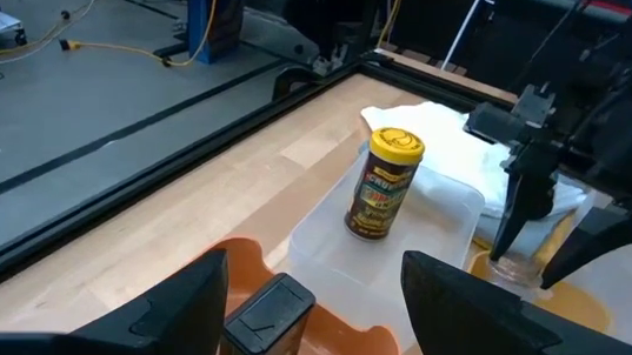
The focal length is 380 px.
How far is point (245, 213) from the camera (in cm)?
41.3
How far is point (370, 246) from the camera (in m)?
0.40
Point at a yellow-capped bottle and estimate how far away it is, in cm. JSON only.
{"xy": [385, 182], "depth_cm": 35.3}
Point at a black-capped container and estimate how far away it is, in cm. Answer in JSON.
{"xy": [266, 326], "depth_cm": 21.9}
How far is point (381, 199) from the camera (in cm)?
36.5
